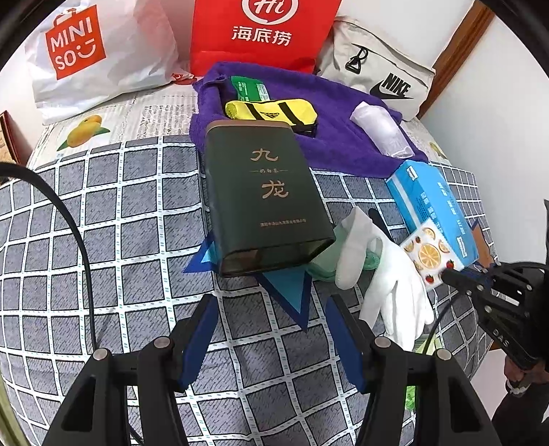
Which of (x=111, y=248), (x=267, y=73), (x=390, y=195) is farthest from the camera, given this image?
(x=267, y=73)

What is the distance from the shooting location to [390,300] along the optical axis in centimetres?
16.5

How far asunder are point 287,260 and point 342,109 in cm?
32.1

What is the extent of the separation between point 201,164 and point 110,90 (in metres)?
0.211

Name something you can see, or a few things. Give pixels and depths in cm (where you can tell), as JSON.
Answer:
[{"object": "dark tea tin", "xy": [265, 197], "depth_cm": 14.6}, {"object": "white glove", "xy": [392, 291], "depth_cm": 16.4}, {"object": "blue star", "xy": [290, 291], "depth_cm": 18.4}, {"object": "red bag", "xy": [265, 26]}, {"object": "white Miniso bag", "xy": [94, 44]}, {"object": "pale green cloth", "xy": [328, 258], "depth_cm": 18.1}]

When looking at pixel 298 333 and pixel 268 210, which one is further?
pixel 298 333

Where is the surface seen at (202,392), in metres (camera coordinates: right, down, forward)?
(-0.053, 0.122, 0.121)

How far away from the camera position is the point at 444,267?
18.0 centimetres

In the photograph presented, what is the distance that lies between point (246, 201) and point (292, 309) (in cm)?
9.8

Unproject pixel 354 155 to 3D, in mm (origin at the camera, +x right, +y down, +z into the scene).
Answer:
(95, -81, 246)

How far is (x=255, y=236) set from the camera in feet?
0.433

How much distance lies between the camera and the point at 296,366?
15.1 cm

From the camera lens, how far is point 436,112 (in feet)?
1.838

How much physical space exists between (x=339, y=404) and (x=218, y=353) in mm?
119

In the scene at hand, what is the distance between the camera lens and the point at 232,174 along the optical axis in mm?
149

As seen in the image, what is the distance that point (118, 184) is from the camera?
17.8 cm

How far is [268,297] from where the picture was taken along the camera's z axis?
17.6 centimetres

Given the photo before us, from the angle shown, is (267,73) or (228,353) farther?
(267,73)
